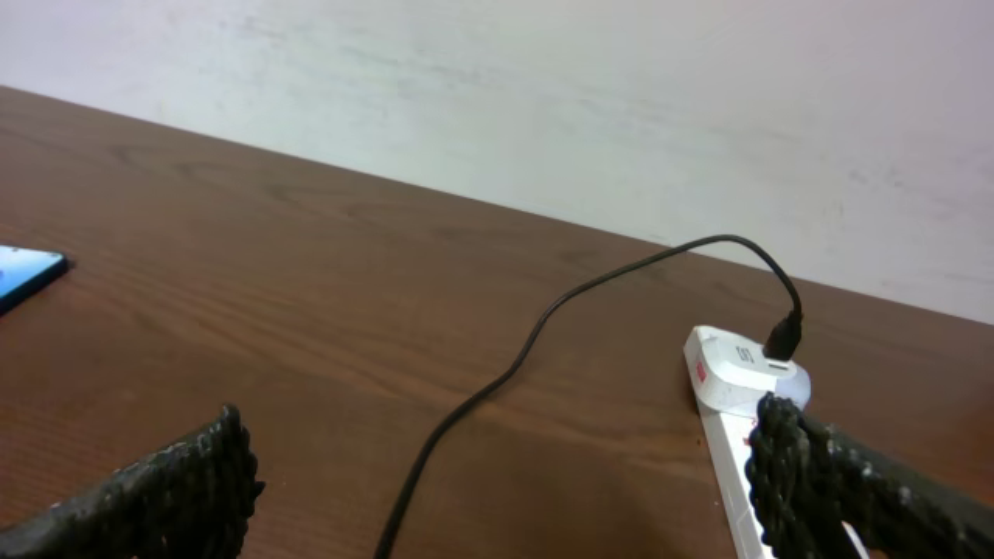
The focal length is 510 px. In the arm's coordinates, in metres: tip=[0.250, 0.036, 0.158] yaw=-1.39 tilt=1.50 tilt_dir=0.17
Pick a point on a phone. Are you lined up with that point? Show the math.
Phone: pixel (33, 269)
Spot straight below the gripper: below the picture
Gap right in the picture ≈ -0.317 m
Gap up in the picture ≈ 0.250 m
Picture right, in the arm's axes = (cos(yaw), sin(yaw)) = (cos(-1.39), sin(-1.39)) = (0.180, -0.984)
Picture up, in the arm's axes = (-sin(yaw), cos(yaw)) = (0.984, 0.180)
Move = gap right × picture right + gap up × picture up = -0.317 × (0.180, -0.984) + 0.250 × (0.984, 0.180) = (0.189, 0.357) m
New position = tip + move = (0.250, 0.036) + (0.189, 0.357) = (0.439, 0.393) m
Distance to move = √(0.189² + 0.357²) = 0.404 m
Lined up (within 0.02 m)? 0.404 ≥ 0.02, so no
